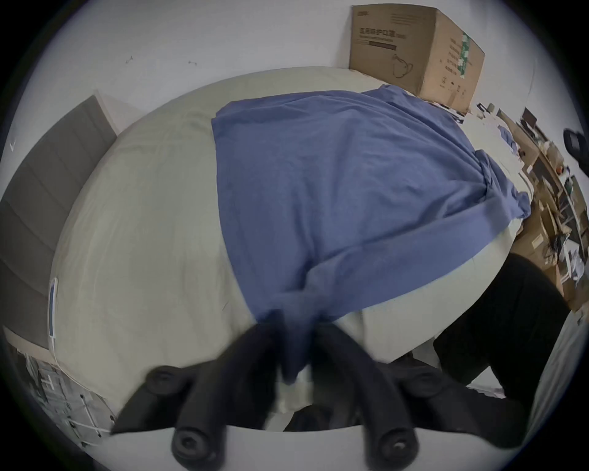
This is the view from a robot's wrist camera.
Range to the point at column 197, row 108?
0.375 m
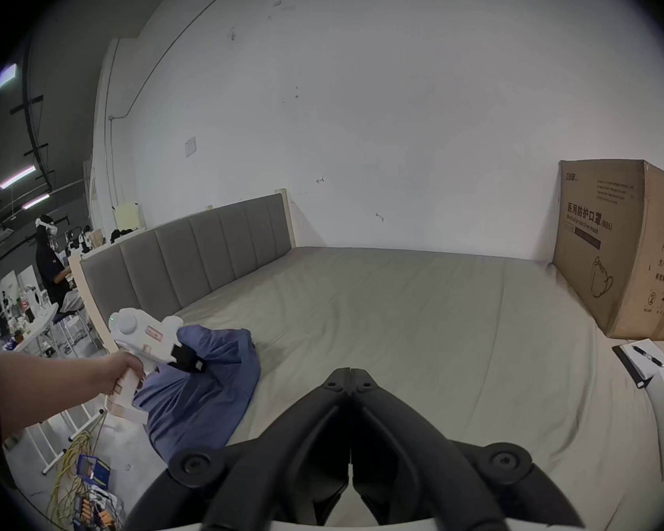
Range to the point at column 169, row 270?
0.756 m
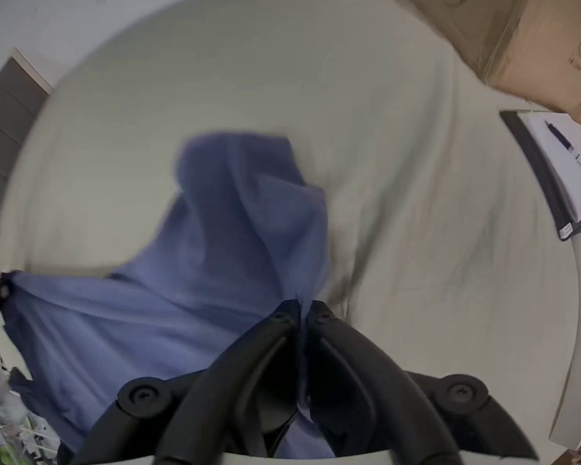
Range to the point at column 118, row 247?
0.183 m
